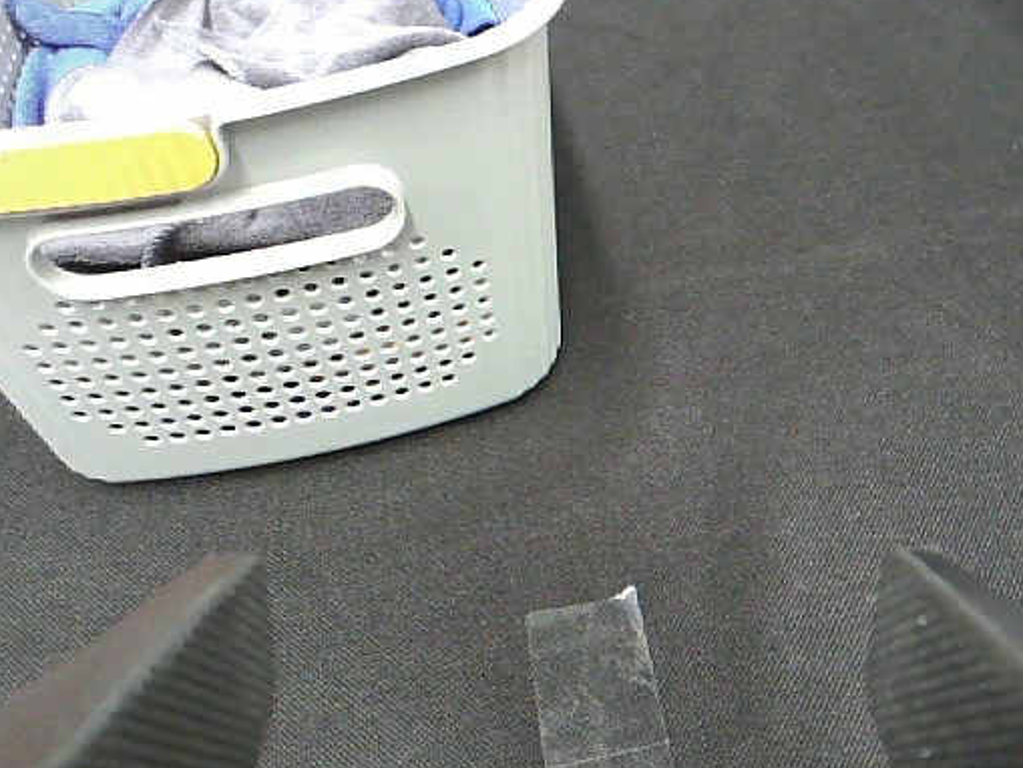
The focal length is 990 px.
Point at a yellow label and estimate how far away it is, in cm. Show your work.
Position in the image: (71, 169)
Opposite edges: (71, 124), (80, 208)
Apparent size = √((80 − 71)² + (208 − 124)²) = 84 px
Physical size ≈ 2.5 cm
Depth = focal length × physical size ÷ apparent size = 990 × 2.5 ÷ 84 = 29.5 cm
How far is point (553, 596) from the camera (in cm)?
39.5
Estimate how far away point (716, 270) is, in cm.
51.0
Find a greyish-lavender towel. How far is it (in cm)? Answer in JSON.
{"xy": [302, 15], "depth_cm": 51.2}
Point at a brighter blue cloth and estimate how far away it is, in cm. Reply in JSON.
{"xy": [71, 35], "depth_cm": 51.6}
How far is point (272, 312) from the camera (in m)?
0.366
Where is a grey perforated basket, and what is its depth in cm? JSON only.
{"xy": [294, 326], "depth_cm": 37.4}
